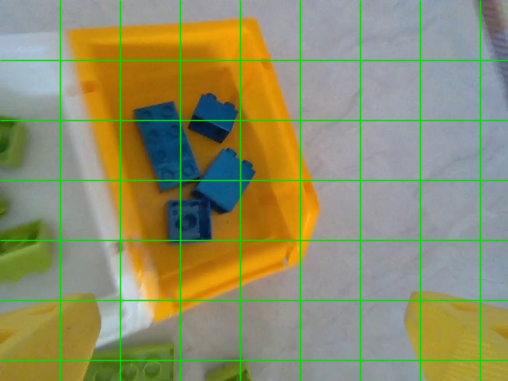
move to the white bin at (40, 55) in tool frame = 11.6 centimetres left / 6.5 centimetres up / 11.8 centimetres forward.
